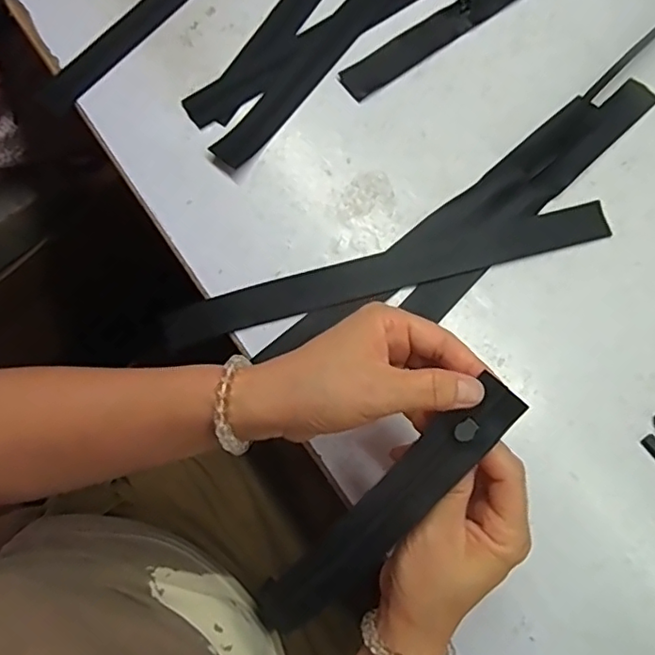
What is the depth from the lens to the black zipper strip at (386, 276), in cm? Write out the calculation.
Edge pixels: (162, 332), (602, 214)
Real size parallel to the image plane ≈ 35.5 cm
Size in pixels = √((602 - 162)² + (332 - 214)²) = 456 px
Focal length ≈ 570 px
Depth = focal length · real size / size in pixels = 570 · 35.5 / 456 = 44.4 cm
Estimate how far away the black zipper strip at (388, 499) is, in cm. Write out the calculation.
Edge pixels: (267, 628), (509, 388)
Real size parallel to the image plane ≈ 19.9 cm
Size in pixels = √((509 - 267)² + (628 - 388)²) = 341 px
Depth = focal length · real size / size in pixels = 570 · 19.9 / 341 = 33.3 cm
